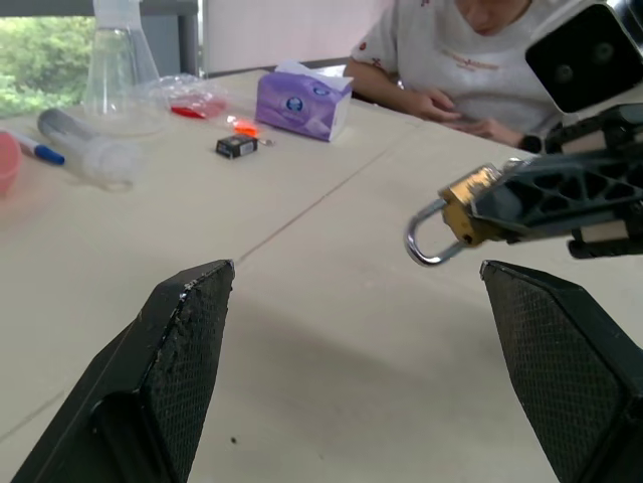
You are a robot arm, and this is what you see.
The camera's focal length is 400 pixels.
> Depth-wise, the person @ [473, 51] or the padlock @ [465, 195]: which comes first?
The padlock
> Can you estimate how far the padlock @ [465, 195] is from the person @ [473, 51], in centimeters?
86.3 cm
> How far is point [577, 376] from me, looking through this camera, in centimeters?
6.6 cm
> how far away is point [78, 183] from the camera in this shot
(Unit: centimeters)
38.0 cm
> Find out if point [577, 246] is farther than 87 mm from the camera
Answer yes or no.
Yes
